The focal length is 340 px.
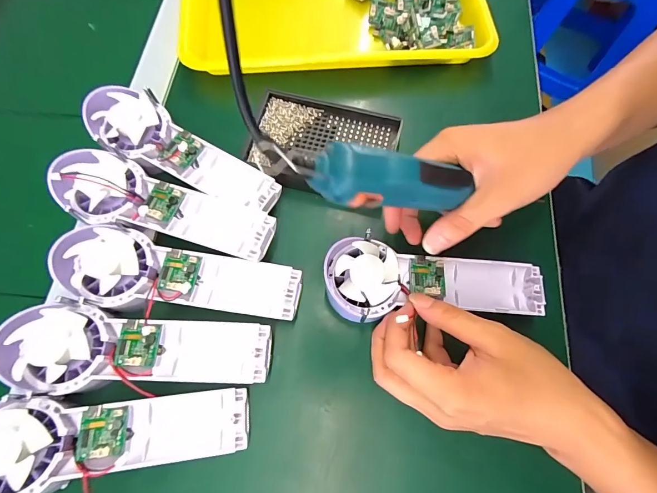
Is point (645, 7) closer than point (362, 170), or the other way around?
point (362, 170)

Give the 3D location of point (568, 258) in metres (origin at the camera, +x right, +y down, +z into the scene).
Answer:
(0.243, 0.013, 0.330)

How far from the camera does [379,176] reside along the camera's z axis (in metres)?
0.190

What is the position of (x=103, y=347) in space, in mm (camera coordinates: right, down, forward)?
(-166, 75, 257)

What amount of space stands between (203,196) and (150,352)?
0.129 metres

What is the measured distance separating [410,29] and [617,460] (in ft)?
1.332

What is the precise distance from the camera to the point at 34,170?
3.021 ft

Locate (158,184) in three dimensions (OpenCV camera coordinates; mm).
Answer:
(-143, -52, 295)

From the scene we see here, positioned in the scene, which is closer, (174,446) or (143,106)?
(174,446)

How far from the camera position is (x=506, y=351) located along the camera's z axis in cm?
21.2

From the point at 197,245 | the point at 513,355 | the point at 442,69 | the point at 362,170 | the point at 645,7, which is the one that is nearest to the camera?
the point at 362,170

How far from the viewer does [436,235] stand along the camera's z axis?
0.809ft

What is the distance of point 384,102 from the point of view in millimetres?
381

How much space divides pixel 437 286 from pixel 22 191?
110.7 centimetres

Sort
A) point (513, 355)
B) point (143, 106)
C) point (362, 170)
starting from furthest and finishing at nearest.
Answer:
point (143, 106) → point (513, 355) → point (362, 170)

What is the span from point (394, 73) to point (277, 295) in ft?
0.936

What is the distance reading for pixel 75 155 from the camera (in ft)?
0.934

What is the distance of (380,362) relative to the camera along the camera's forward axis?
0.796 ft

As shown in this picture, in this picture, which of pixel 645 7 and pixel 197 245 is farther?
pixel 645 7

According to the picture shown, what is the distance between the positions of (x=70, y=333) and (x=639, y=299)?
45.1 centimetres

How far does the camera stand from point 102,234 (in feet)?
0.902

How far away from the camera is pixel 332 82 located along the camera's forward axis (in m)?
0.383

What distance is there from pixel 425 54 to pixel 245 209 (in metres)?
0.252
